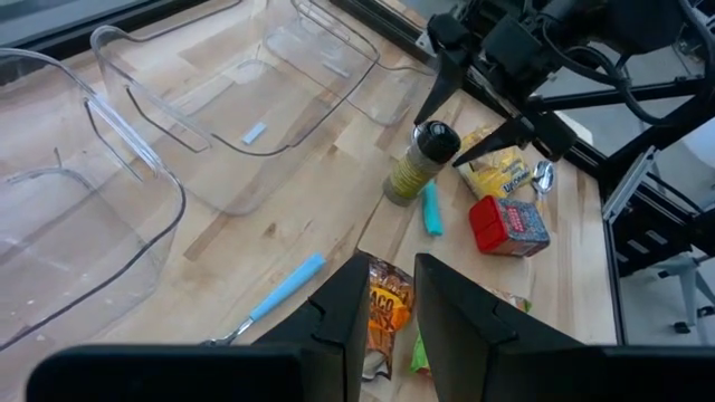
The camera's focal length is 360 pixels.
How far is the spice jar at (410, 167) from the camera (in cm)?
42.6
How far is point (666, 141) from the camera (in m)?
0.614
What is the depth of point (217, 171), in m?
0.370
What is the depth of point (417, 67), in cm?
66.0
